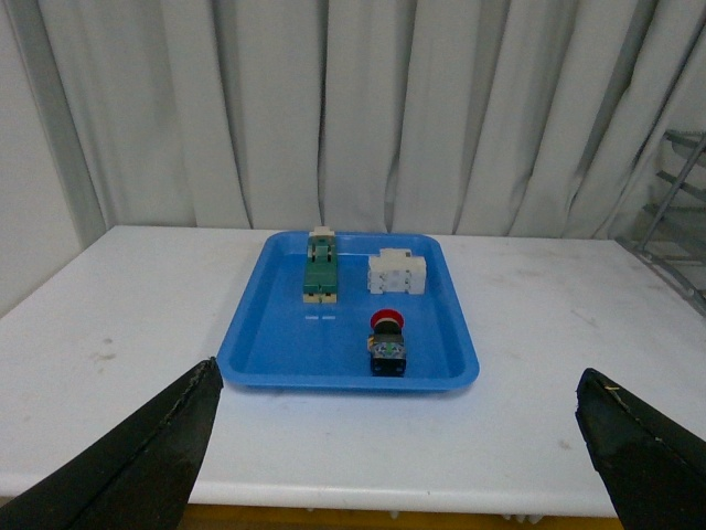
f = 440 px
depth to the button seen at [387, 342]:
465 mm.
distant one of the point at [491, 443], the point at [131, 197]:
The point at [131, 197].
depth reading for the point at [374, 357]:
450 mm.
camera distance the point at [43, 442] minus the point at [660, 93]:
-204 mm.
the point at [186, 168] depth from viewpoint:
687 mm.
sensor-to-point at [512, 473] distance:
373 mm.
